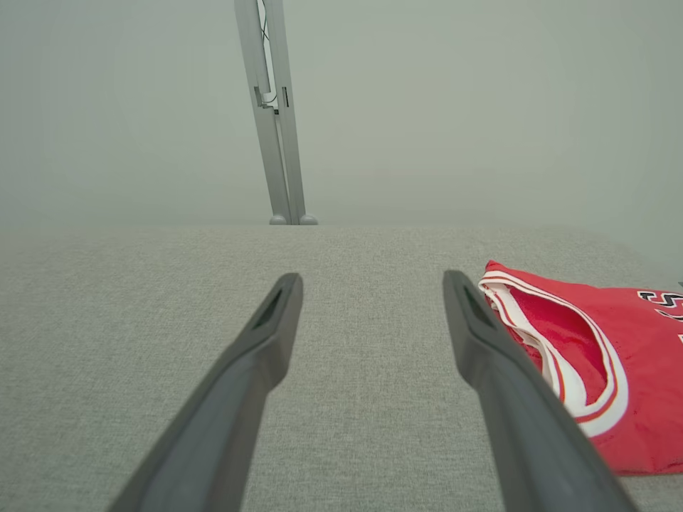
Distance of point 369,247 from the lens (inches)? Roughly 16.5 in.
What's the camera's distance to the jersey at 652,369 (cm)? Roughly 23.3 cm.
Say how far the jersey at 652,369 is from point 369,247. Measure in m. Roughly 0.279 m.
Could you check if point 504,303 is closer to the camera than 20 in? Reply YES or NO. YES.
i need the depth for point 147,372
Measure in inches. Roughly 10.7 in.
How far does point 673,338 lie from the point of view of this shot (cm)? Roughly 25.0 cm.
